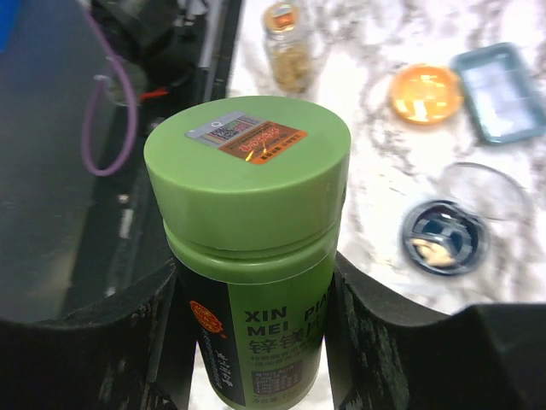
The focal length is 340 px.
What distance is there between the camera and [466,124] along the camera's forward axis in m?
0.364

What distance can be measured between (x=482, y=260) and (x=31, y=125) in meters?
0.606

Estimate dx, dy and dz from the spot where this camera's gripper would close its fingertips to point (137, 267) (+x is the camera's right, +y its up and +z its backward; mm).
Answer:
(-153, -51, -237)

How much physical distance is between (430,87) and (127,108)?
0.389 meters

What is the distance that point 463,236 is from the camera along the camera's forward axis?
0.320 metres

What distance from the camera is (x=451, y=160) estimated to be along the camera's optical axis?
1.167 feet

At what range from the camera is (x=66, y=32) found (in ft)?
1.749

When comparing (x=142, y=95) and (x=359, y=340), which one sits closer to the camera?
(x=359, y=340)

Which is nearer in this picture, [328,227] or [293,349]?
[328,227]

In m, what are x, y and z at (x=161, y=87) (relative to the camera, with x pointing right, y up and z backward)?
(-0.153, 0.161, -0.449)

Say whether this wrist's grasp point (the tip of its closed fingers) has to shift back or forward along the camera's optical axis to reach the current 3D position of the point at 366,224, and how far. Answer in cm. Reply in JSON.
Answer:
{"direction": "forward", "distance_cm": 20.3}

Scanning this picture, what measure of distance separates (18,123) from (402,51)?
1.798 feet

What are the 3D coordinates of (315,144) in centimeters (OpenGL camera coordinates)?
(0.9, 1.3, -7.3)

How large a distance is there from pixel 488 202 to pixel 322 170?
33.9cm

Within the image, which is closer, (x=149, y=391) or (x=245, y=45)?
(x=149, y=391)

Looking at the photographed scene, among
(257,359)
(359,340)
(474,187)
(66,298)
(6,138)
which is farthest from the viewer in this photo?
(6,138)

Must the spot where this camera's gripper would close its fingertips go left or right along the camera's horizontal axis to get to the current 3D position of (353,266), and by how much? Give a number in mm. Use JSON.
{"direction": "right", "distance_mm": 32}

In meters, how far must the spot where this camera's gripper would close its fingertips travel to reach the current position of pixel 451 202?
0.256

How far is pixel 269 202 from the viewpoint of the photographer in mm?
63

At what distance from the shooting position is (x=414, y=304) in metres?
0.081

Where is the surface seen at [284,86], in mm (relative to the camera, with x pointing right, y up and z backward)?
(11, 148, -413)

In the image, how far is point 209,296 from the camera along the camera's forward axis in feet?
0.274

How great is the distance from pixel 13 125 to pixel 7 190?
10.5cm

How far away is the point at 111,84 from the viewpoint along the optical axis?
1.568 ft

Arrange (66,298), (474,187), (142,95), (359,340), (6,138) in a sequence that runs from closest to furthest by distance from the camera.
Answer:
(359,340) → (474,187) → (66,298) → (142,95) → (6,138)

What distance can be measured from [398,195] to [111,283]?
337 mm

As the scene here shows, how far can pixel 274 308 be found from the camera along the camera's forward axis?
0.085 m
